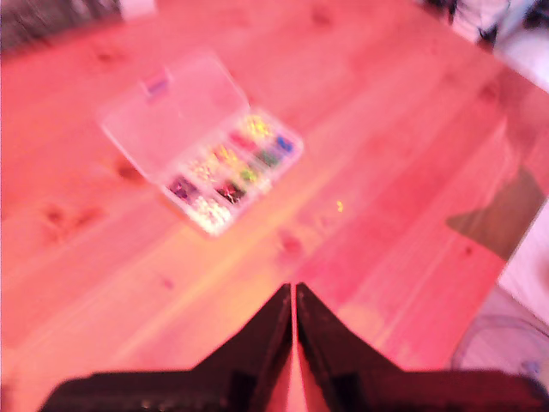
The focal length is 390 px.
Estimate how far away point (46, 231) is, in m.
0.30
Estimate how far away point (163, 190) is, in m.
0.32
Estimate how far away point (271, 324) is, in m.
0.10
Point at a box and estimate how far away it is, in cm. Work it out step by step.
Position in the image: (214, 152)
Edge pixels: (144, 82), (262, 195)
Apparent span = sqrt((262 - 144)^2 + (195 - 82)^2) = 163 px
Physical span ≈ 13.9 cm
Depth = focal length * physical span / apparent span = 390 * 13.9 / 163 = 33.3 cm
